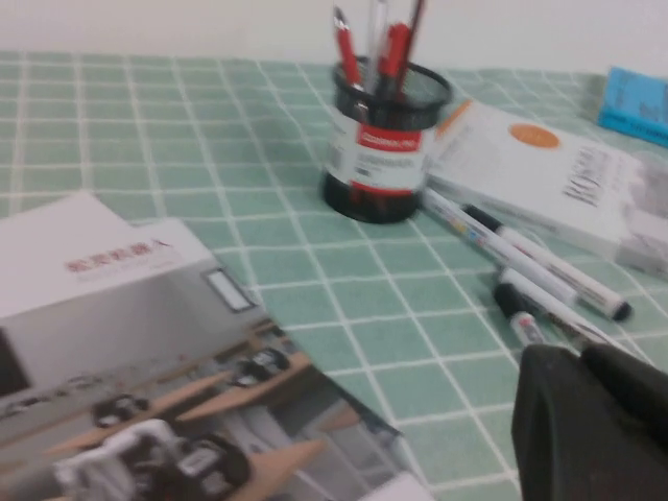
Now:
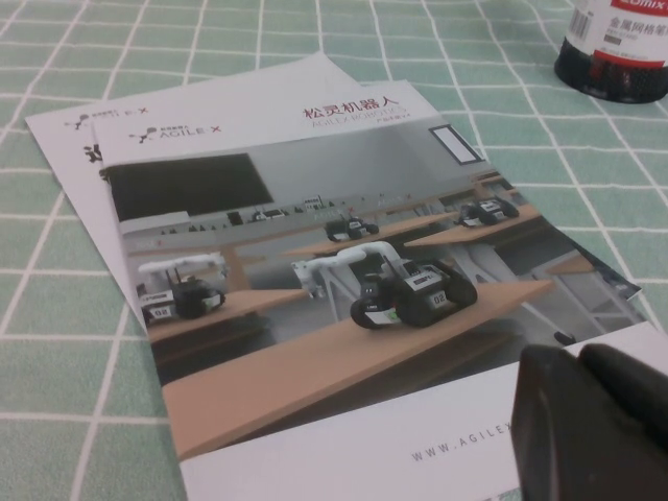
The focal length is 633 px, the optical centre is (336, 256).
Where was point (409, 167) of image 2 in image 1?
[183, 322]
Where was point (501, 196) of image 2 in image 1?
[274, 346]
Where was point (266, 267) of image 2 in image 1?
[23, 477]
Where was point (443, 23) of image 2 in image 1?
[215, 146]
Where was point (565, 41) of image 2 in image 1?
[325, 171]
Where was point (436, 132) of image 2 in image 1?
[210, 277]
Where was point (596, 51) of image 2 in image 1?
[351, 181]
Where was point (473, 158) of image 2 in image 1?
[246, 304]
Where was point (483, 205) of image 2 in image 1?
[257, 358]
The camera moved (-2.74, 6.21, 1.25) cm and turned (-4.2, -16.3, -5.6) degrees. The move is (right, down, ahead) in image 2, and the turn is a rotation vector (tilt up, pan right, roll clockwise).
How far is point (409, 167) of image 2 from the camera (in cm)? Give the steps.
Match in image 1: (183, 322)
Lens distortion: small
Without the rotation = (183, 322) rotated by (4.2, 16.3, 5.6) degrees = (363, 268)
Parallax in y = 268 - 167 = 101 px
Pixels from centre = 268 - 256 = 12 px
Depth = (focal length × move down - pixels from centre × move ahead) / parallax = (633 × 6.21 - 12 × 1.25) / 101 = (3930.93 - 15) / 101 = 3915.93 / 101 = 38.8 cm
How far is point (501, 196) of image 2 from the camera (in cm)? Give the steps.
Match in image 1: (274, 346)
Lens distortion: small
Without the rotation = (274, 346) rotated by (4.2, 16.3, 5.6) degrees = (449, 302)
Parallax in y = 302 - 196 = 106 px
Pixels from centre = 302 - 256 = 46 px
Depth = (focal length × move down - pixels from centre × move ahead) / parallax = (633 × 6.21 - 46 × 1.25) / 106 = (3930.93 - 57.5) / 106 = 3873.43 / 106 = 36.5 cm
